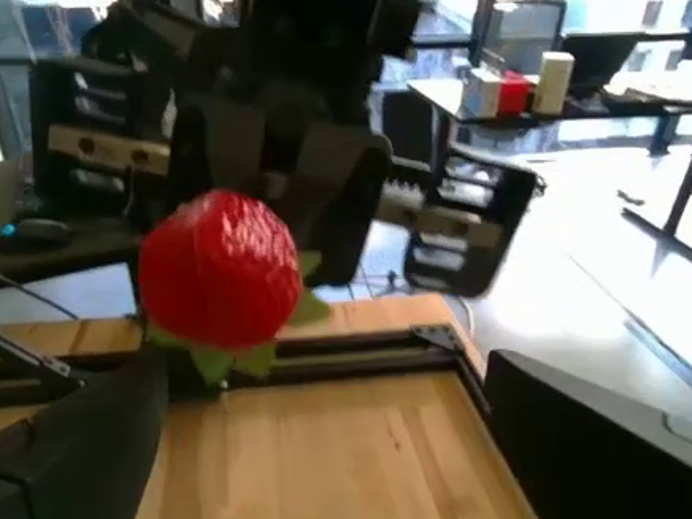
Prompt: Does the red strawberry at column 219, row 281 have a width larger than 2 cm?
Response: yes

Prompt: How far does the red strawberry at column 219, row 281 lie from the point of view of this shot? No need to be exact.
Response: 10 cm

